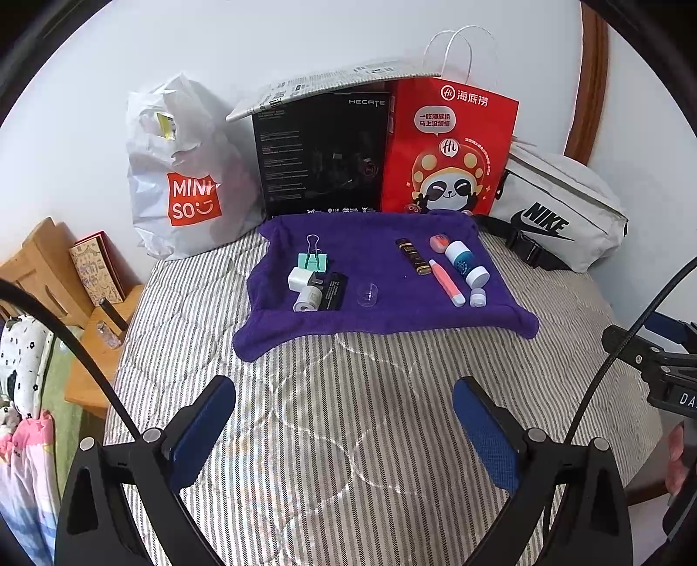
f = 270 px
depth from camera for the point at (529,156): about 35.4 centimeters
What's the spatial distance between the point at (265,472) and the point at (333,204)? about 42.0 centimeters
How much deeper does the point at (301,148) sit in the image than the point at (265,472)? about 15.2 centimeters
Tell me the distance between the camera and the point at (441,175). about 40.3 centimeters
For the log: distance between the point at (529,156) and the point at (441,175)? about 19.3 centimeters
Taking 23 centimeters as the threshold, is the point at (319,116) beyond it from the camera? yes
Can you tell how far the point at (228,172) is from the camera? about 32.4 centimeters
